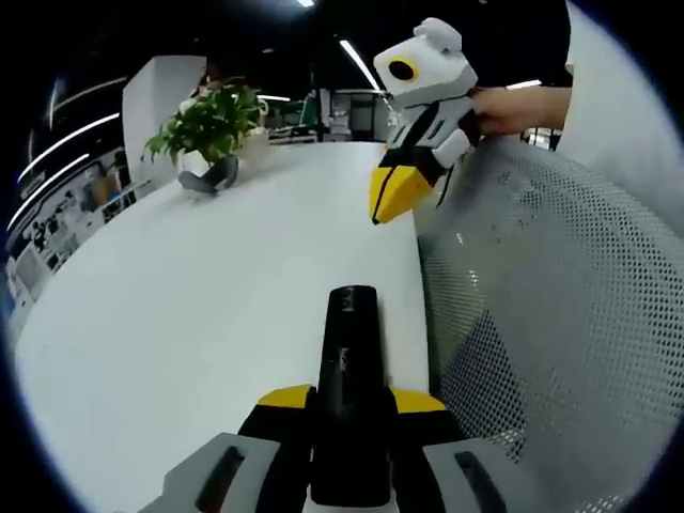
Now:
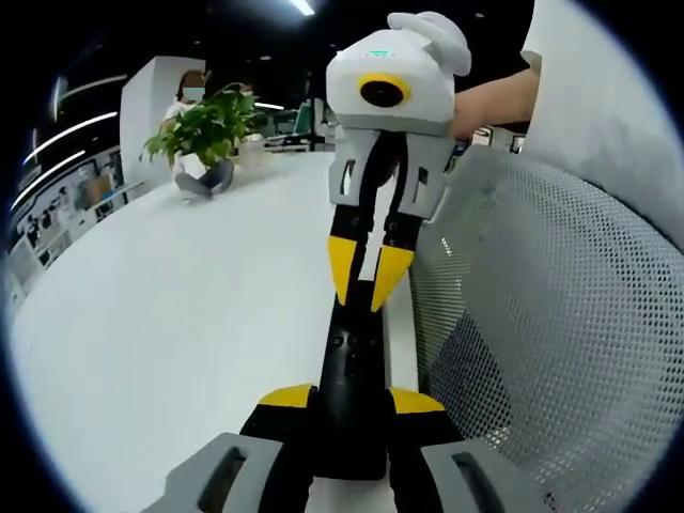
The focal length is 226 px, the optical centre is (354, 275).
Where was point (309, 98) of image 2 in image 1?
[314, 89]
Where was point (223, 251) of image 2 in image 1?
[231, 250]
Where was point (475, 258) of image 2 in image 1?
[490, 253]
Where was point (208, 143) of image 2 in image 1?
[211, 140]
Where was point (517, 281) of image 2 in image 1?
[534, 280]
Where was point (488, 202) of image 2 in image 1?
[502, 195]
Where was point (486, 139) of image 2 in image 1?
hidden
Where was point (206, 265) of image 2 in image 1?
[214, 265]
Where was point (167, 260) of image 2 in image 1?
[173, 261]
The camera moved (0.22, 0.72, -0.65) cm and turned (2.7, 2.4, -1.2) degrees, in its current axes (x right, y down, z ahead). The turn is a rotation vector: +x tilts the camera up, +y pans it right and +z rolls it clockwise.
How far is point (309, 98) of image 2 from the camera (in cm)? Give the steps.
Same point in image 1: (314, 89)
Lens distortion: too large to triangulate
Depth by eye ≈ 128.8 cm
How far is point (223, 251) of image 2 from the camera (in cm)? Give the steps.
Same point in image 1: (231, 250)
Lens distortion: too large to triangulate
Depth by eye ≈ 25.0 cm
